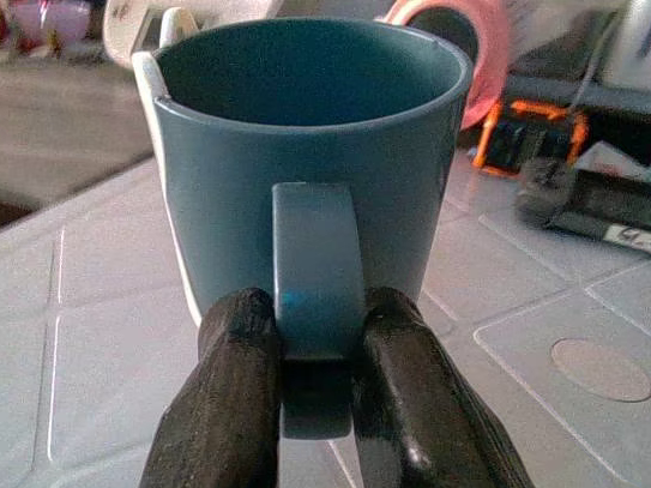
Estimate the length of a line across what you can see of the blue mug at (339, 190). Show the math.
Physical size: about 7.1 cm
Edge pixels: (160, 179), (441, 197)
Size in pixels = sqrt((441 - 160)^2 + (197 - 179)^2) = 282 px
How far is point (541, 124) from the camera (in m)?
0.46
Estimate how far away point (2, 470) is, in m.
0.18
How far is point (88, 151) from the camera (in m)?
0.48
